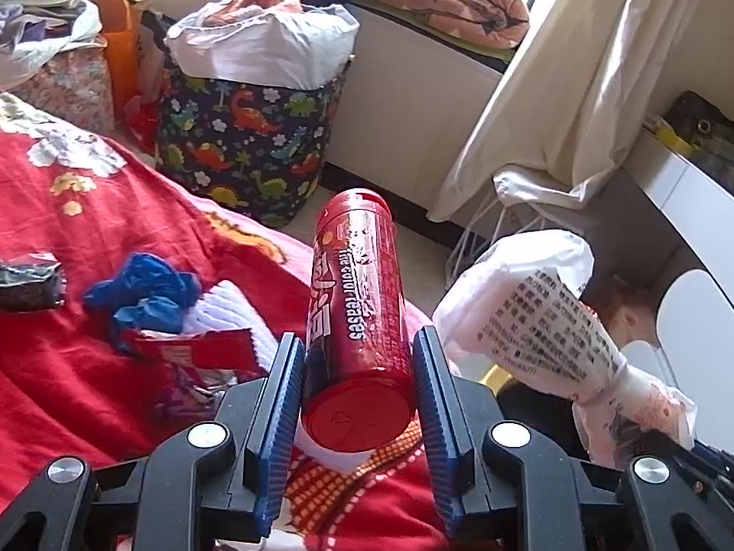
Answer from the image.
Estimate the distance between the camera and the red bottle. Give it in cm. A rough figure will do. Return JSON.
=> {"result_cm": 11}
